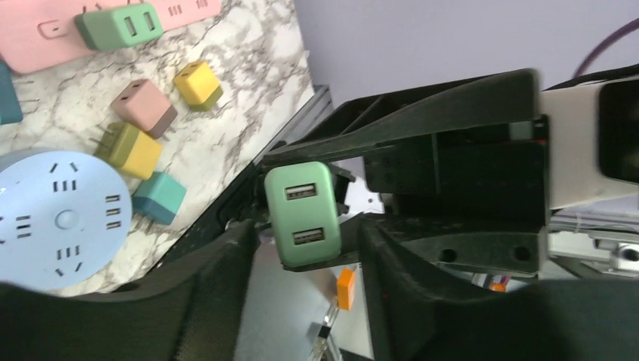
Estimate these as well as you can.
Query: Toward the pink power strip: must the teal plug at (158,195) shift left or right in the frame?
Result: left
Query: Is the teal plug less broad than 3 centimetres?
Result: no
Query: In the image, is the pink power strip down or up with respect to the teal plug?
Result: up
